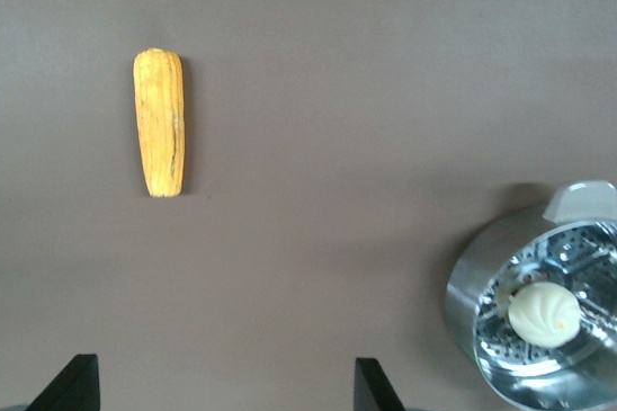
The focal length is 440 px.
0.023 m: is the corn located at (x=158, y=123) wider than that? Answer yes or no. yes
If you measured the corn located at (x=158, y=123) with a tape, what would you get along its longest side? 0.153 m
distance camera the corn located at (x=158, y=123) 0.452 m
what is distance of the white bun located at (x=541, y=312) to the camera 0.515 m
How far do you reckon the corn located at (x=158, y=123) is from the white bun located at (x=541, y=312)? 0.493 m
